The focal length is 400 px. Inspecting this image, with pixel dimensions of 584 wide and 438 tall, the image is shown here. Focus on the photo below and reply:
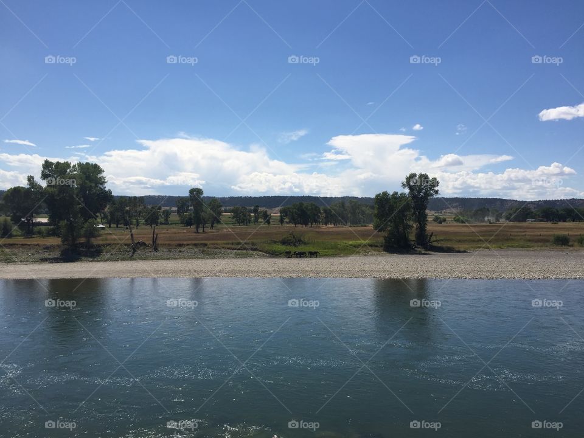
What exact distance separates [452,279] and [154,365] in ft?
121

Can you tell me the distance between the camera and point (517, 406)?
16.6m

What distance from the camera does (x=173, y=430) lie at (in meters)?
14.9

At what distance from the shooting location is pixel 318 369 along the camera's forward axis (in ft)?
66.8

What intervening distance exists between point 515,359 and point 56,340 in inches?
1072

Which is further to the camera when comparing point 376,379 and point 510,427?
point 376,379

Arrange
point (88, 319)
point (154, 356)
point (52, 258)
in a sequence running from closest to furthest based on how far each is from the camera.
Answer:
1. point (154, 356)
2. point (88, 319)
3. point (52, 258)

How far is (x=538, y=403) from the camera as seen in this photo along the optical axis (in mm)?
16891

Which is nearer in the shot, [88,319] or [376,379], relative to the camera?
[376,379]

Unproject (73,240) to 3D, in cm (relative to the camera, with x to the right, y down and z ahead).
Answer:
(-3790, 374, 6850)

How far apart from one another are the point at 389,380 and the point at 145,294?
27.7 meters

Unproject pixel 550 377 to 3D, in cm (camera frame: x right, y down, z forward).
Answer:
(1254, 768, 1916)

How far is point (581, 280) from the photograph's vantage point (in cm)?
4603

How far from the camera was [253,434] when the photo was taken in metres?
14.7

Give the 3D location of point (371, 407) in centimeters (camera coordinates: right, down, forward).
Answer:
(335, 794, 1667)

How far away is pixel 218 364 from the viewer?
2116cm

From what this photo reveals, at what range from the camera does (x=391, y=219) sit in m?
75.0

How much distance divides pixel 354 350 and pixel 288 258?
1711 inches

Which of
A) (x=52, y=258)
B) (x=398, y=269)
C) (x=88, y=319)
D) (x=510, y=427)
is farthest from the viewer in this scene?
(x=52, y=258)

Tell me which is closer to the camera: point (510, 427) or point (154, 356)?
point (510, 427)

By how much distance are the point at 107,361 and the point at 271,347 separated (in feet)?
29.8

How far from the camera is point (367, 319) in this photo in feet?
96.0

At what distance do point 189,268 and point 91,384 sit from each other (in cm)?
3711
